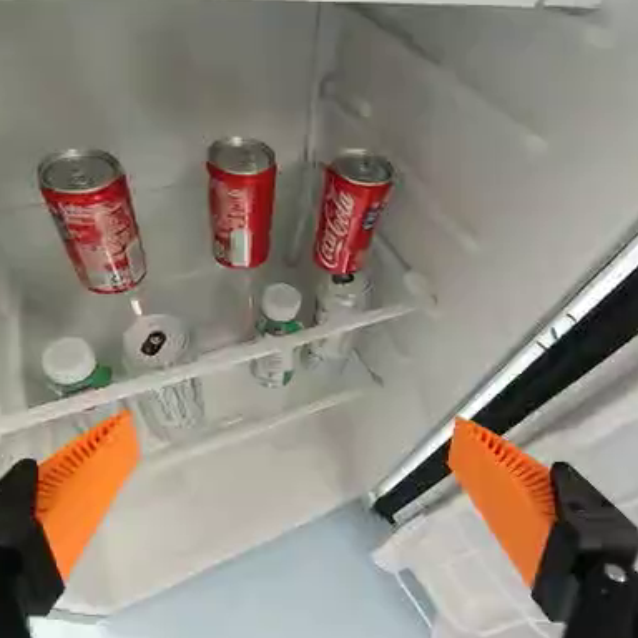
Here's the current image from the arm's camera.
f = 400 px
- Wedging a spacer between the pale can @ column 358, row 180 and the red can @ column 80, row 180, should it be placed just right or left of the pale can @ column 358, row 180 in the image?
1: right
2: left
- 2: left
- Does the small bottle @ column 279, row 303 fall short of being as close to the camera as the red can @ column 80, row 180?
1: no
2: yes
- 2: yes
- To keep a tool well away from the small bottle @ column 279, row 303, on which side of the red can @ column 80, row 180 should it wait, left or right in the image?
1: left
2: right
- 1: left
